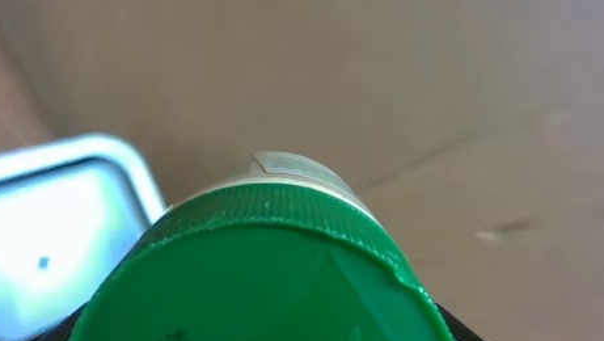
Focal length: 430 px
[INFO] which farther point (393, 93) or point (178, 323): point (393, 93)
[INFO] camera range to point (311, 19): 208 mm
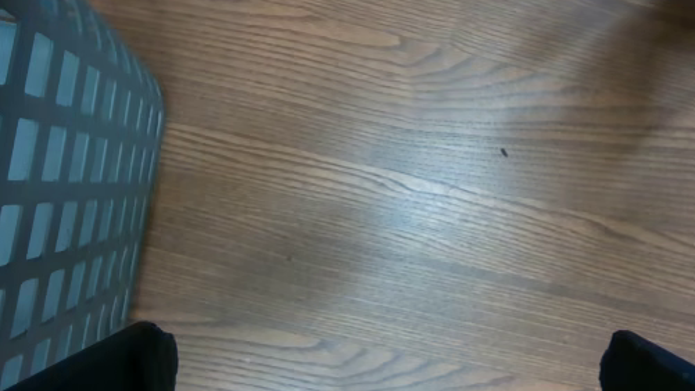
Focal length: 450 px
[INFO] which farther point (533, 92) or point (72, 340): point (533, 92)
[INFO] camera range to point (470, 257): 406 mm
